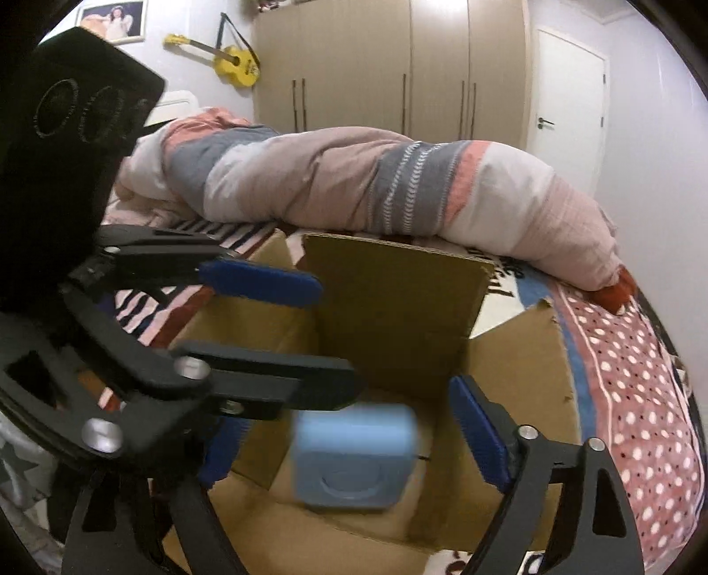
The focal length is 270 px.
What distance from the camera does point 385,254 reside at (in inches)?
6.47

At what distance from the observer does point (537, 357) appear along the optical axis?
0.402 feet

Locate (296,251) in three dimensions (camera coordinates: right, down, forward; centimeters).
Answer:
(-11.6, -10.3, 55.2)

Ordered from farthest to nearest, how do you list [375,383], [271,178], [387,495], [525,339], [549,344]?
[271,178] → [375,383] → [387,495] → [525,339] → [549,344]

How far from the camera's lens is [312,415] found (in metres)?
0.157

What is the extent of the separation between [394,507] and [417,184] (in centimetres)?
47.7

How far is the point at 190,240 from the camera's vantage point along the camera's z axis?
0.115 meters

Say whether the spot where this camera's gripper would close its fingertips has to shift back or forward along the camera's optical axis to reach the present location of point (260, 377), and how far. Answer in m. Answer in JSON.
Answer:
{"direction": "back", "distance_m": 0.063}

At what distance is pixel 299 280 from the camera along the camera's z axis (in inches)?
5.10

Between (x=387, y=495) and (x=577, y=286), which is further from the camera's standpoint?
(x=577, y=286)

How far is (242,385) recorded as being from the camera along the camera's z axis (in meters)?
0.061

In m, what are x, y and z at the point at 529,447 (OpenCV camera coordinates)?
(0.053, 0.044, 0.060)

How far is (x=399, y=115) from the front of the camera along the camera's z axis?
1594mm

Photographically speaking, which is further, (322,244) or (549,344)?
(322,244)

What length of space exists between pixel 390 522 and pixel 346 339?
6.69 inches

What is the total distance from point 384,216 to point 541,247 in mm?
313

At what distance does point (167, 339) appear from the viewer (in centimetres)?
35.1

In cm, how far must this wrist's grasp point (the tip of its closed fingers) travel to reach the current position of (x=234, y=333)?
7.2

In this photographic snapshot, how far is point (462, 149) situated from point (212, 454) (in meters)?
0.546

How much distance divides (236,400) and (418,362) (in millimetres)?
187

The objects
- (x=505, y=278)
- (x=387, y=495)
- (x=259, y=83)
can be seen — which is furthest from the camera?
(x=259, y=83)

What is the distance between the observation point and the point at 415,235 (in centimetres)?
57.6

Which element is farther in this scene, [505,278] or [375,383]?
[505,278]

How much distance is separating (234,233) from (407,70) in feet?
5.640

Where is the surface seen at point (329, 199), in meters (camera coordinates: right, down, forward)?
(-0.047, -0.214, 0.543)

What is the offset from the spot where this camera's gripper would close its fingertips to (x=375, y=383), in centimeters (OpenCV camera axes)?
(2.2, 4.6, 13.6)

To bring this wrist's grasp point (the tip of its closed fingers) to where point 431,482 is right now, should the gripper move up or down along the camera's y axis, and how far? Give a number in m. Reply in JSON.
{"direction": "down", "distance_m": 0.107}
